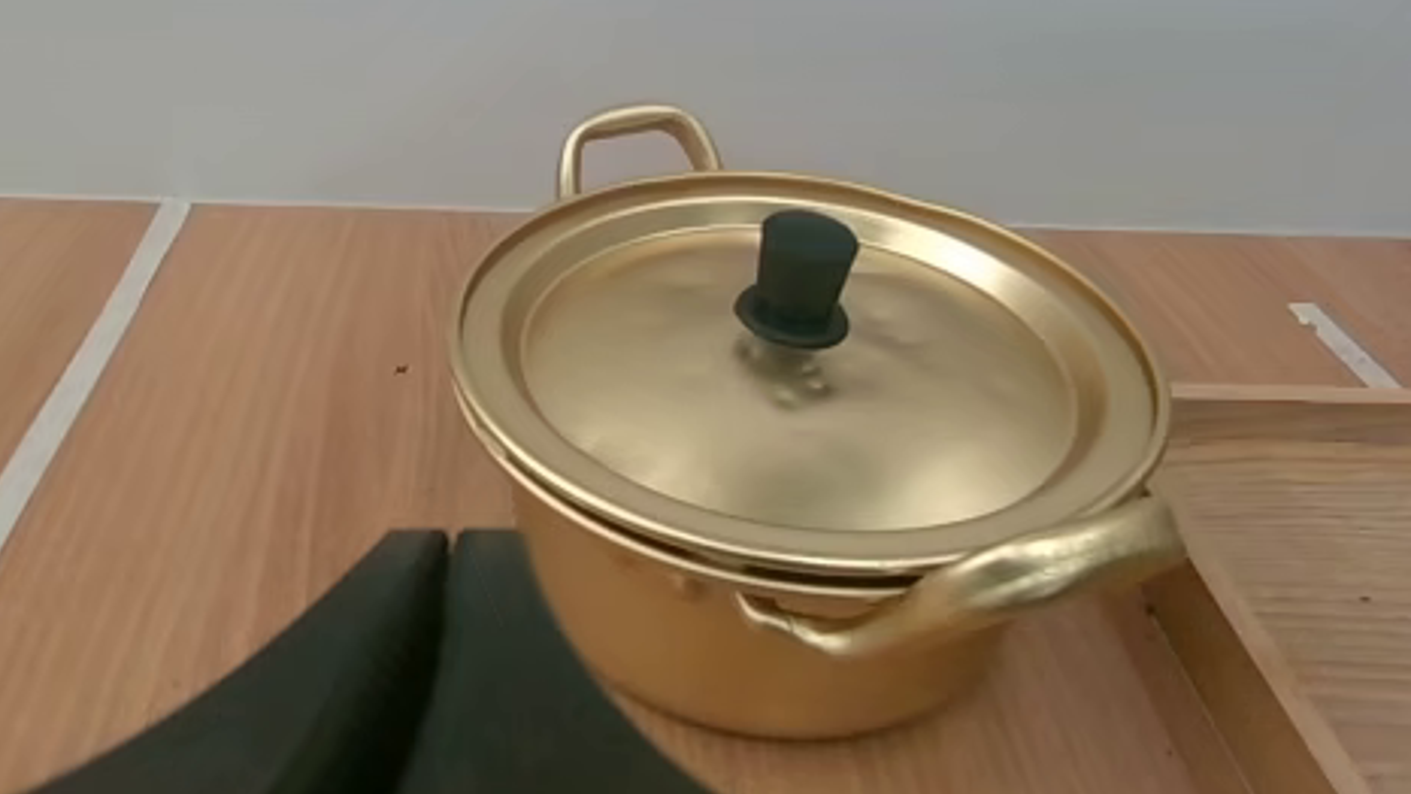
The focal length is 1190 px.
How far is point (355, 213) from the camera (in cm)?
49.8
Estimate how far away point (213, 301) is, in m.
0.434
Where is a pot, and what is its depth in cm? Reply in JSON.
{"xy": [812, 428], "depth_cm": 25.9}
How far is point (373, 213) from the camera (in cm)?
49.8
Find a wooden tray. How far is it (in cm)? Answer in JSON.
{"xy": [1342, 622], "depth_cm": 30.2}
